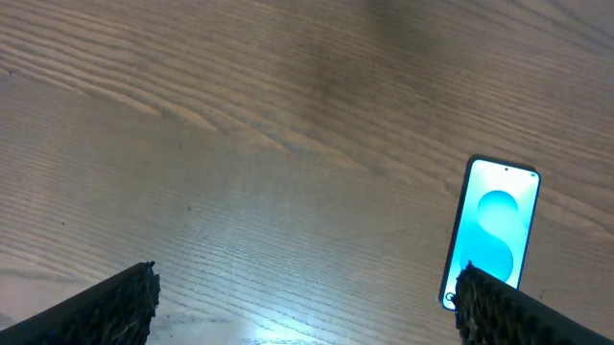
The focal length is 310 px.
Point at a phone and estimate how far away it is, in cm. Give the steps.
Pixel: (495, 211)
Opposite edges: (452, 230), (526, 245)
Apparent span = √((526 - 452)² + (245 - 230)²) = 76 px
Actual span ≈ 7.6 cm
Distance = focal length · actual span / apparent span = 310 · 7.6 / 76 = 31.0 cm
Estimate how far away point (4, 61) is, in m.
0.309
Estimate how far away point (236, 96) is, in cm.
31.6
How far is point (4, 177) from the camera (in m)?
0.307
